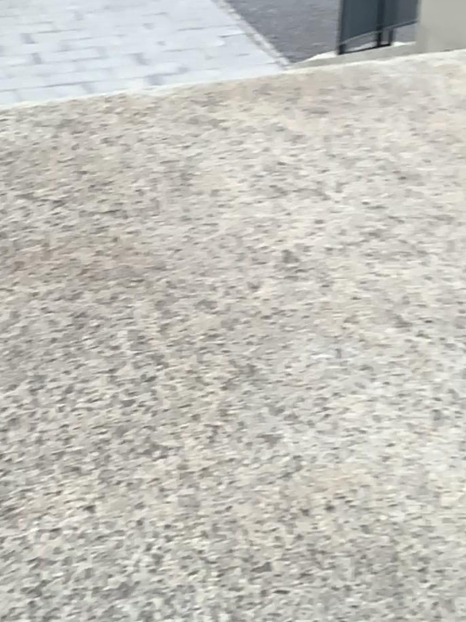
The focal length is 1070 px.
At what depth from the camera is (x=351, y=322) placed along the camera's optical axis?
7.87 ft

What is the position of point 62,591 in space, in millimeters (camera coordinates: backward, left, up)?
(-1773, 275, -452)

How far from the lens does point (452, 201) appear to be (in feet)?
9.43

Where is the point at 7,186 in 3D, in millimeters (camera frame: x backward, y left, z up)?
(-2945, 624, 345)

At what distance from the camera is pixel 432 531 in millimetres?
1881

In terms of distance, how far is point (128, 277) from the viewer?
255 cm

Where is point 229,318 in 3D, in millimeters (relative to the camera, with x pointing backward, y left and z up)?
(-2412, 7, -15)

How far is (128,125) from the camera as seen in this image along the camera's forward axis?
3.27 meters

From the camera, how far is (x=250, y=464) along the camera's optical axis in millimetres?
2017

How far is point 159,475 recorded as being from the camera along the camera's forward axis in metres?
1.99

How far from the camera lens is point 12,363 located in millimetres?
2273

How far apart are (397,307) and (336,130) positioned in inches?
38.0

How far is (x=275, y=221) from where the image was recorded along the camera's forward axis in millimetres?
2776
